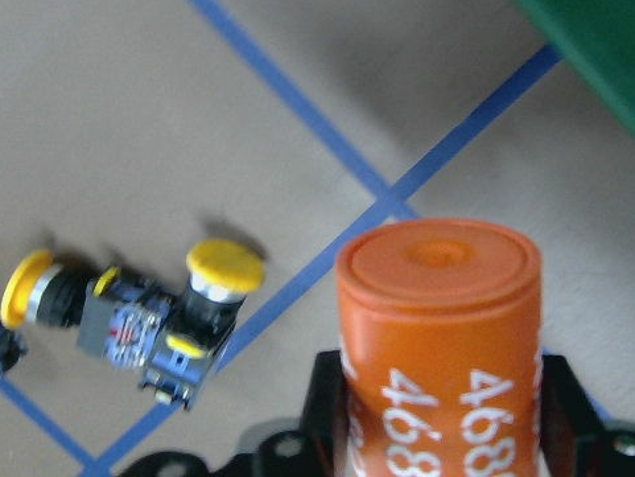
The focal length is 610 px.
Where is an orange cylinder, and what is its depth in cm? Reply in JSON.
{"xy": [438, 295], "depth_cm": 12.0}
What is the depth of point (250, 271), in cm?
29.2
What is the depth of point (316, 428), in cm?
12.0
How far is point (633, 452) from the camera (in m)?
0.108
